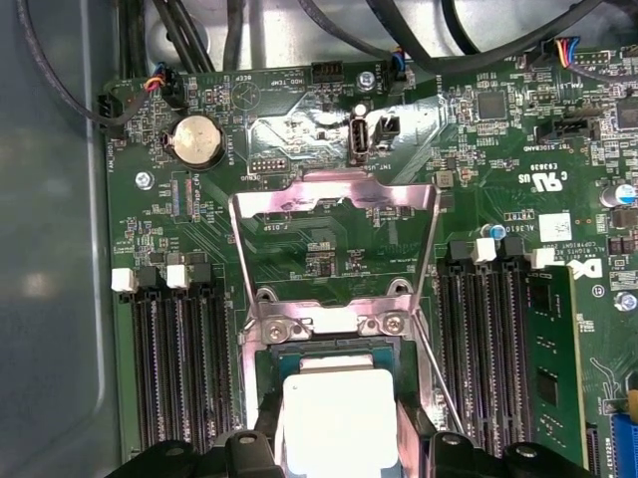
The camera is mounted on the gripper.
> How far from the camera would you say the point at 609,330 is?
6.4 inches.
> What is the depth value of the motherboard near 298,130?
Roughly 6.5 inches.
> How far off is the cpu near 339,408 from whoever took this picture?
The cpu near 339,408 sits about 5.8 inches away.
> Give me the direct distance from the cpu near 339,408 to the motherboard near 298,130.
Roughly 4.4 inches.
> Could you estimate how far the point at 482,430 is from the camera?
Depth: 6.2 inches.
